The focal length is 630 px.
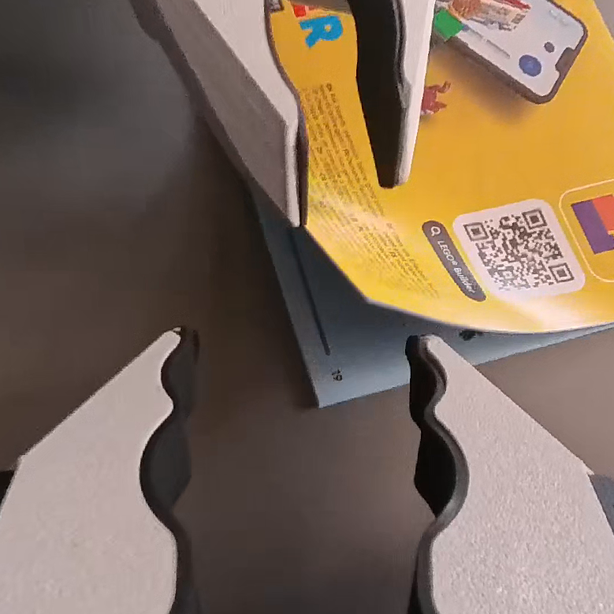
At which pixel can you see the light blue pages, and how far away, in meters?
(340, 348), 0.169 meters

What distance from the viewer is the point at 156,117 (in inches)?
7.86

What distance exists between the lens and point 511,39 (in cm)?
21.8

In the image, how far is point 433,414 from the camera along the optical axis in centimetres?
10.6

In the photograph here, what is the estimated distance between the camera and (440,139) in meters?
0.199

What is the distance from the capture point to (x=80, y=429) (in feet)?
0.326

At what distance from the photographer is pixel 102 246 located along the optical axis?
0.591 ft

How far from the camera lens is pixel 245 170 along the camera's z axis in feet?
0.484
